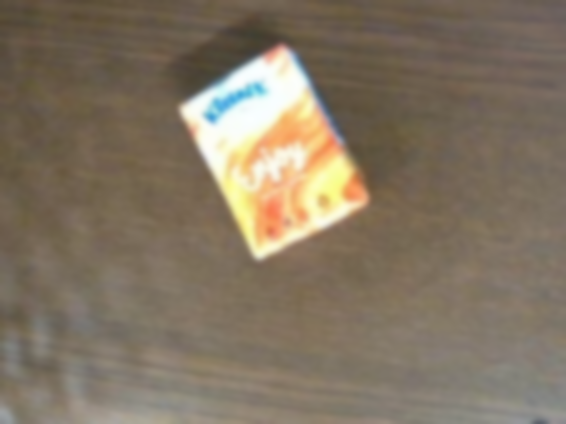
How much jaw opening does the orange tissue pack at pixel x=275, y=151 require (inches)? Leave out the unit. 2.1
